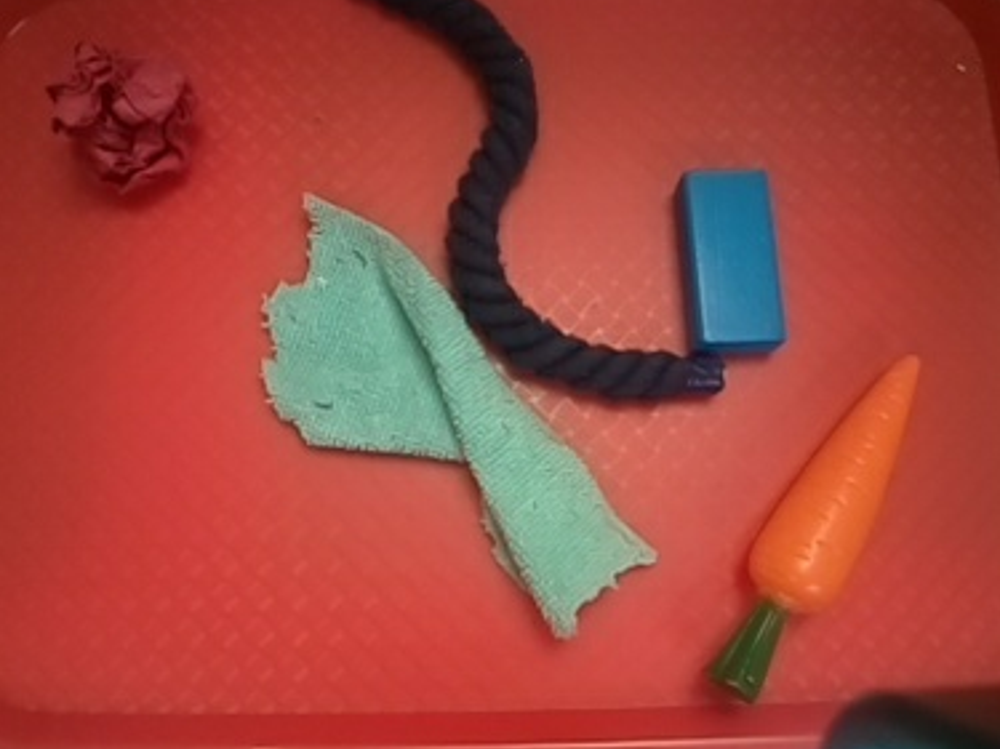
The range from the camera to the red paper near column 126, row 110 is 304 mm.
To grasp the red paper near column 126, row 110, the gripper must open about 47 mm.
